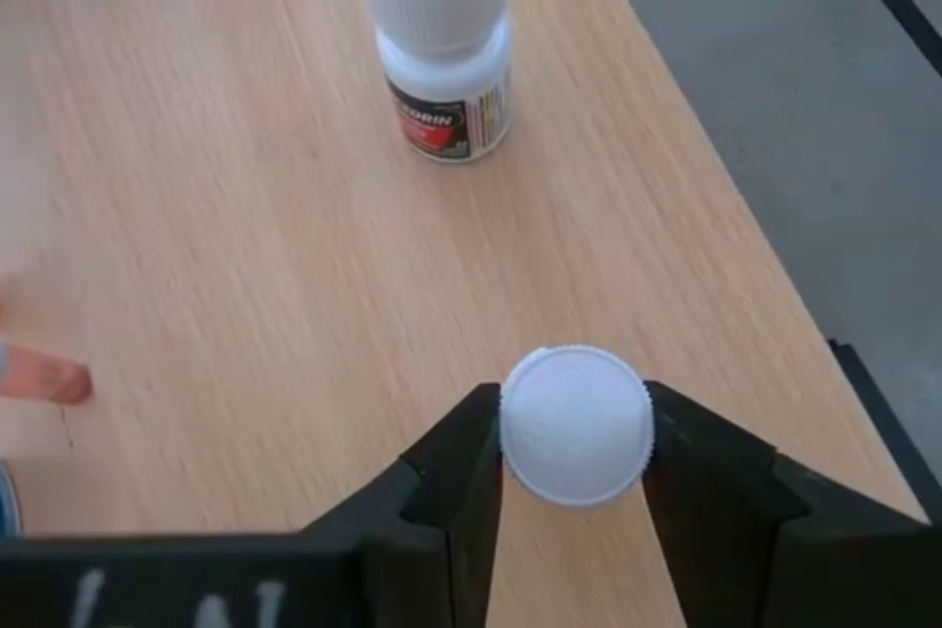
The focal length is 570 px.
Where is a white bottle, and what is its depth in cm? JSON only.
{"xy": [443, 37], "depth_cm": 12.9}
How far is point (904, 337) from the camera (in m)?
1.03
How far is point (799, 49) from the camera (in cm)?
119.4
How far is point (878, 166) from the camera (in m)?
1.12
